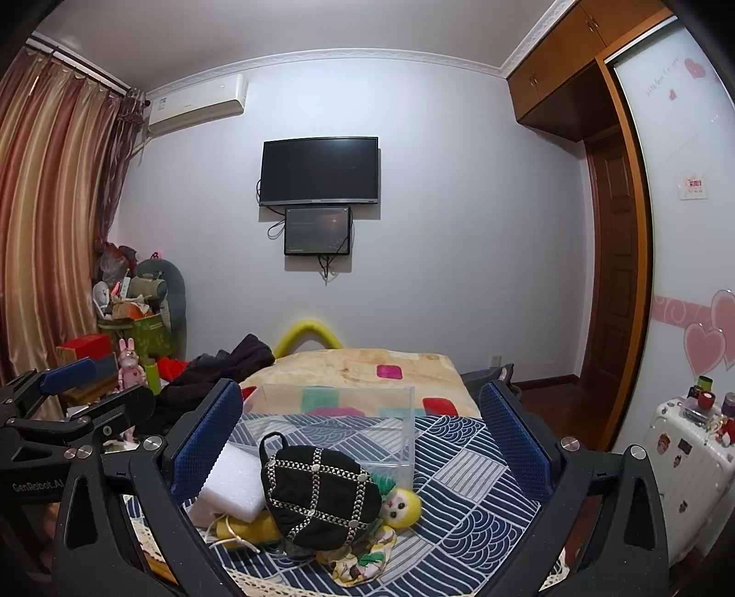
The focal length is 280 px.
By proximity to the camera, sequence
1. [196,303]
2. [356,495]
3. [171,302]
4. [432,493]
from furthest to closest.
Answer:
[196,303] → [171,302] → [432,493] → [356,495]

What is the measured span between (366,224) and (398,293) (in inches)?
18.47

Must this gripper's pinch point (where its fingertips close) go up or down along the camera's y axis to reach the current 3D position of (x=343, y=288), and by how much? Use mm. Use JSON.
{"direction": "up", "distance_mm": 144}

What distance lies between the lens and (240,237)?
66.25 inches

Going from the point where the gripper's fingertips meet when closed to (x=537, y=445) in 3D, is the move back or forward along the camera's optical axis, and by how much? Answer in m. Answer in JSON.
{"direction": "back", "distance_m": 0.060}

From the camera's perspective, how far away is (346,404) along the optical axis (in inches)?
17.21

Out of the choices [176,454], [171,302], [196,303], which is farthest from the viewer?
[196,303]

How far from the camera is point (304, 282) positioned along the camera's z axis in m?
1.732

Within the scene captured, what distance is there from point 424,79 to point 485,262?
1.402 meters

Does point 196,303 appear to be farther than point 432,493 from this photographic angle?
Yes

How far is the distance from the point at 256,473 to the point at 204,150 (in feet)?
6.879

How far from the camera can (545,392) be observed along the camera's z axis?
1793 mm

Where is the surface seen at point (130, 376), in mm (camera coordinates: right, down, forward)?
(-975, 303, 891)

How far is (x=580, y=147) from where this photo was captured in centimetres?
156.1

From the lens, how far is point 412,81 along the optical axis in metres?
1.526

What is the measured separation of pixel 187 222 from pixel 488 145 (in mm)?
2161

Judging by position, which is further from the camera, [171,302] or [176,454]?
[171,302]

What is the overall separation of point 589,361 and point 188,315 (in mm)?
3057

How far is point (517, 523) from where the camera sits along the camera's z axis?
208 mm

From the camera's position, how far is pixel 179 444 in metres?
0.067

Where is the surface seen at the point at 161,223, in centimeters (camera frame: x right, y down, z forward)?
(-144.6, -59.9, 165.0)

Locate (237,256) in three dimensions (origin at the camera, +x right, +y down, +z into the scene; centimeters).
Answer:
(-79.0, -32.1, 170.0)

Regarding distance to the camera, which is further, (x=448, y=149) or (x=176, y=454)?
(x=448, y=149)

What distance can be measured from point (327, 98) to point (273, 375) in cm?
177.5

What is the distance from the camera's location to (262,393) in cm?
45.3

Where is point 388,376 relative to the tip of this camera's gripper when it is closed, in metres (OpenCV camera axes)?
(0.092, 0.194, 0.772)

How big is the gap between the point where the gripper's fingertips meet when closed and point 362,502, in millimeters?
174
